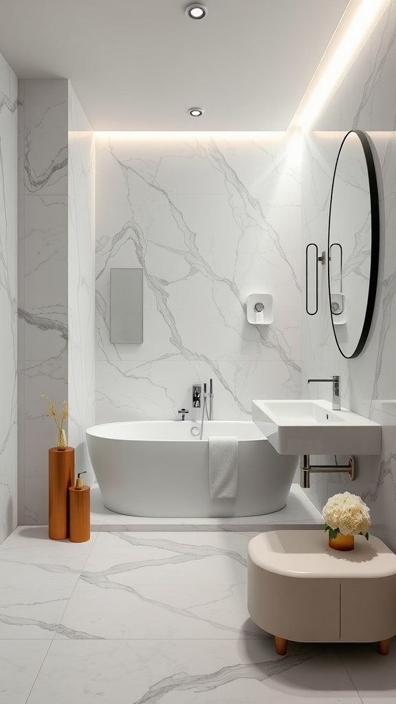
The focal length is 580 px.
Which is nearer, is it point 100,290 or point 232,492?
point 232,492

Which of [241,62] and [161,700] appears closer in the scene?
[161,700]

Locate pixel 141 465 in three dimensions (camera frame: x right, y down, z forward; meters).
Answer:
(-0.35, 0.71, 3.62)

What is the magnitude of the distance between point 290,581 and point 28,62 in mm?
3159

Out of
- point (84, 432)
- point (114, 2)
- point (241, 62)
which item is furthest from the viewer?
point (84, 432)

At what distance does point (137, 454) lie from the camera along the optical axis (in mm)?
3609

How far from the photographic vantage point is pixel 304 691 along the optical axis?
197 centimetres

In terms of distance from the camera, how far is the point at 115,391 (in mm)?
4609

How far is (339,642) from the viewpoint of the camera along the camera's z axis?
2.15 m

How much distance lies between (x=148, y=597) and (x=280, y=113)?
3300 mm

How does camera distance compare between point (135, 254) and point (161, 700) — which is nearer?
point (161, 700)

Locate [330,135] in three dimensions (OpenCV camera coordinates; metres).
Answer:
(0.82, -1.35, 3.60)

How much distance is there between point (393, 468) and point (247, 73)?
2518mm

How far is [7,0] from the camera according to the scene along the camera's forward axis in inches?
111

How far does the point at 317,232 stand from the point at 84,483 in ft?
8.05

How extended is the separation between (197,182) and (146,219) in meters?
0.50

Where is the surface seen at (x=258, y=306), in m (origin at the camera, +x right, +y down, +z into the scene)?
(0.47, -0.36, 4.57)

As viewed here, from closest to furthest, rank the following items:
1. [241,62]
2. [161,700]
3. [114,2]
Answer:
[161,700] < [114,2] < [241,62]

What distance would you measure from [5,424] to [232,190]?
2.51m

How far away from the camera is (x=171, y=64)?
3.45 metres

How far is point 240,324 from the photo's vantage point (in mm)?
4613

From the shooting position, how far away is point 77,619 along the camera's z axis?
2461mm

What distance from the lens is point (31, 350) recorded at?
366cm
